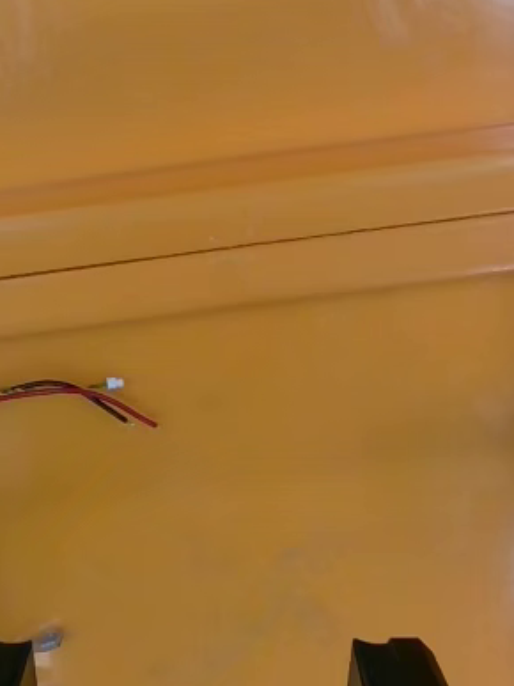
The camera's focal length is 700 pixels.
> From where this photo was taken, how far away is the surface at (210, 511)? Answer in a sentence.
The image puts the surface at (210, 511) at a depth of 26.8 cm.
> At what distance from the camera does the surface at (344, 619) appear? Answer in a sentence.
The surface at (344, 619) has a depth from the camera of 28.5 cm.
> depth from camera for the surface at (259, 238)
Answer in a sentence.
Measured from the camera, the surface at (259, 238) is 17.8 cm away.
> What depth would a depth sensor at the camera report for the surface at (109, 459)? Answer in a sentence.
The camera depth at the surface at (109, 459) is 25.9 cm.
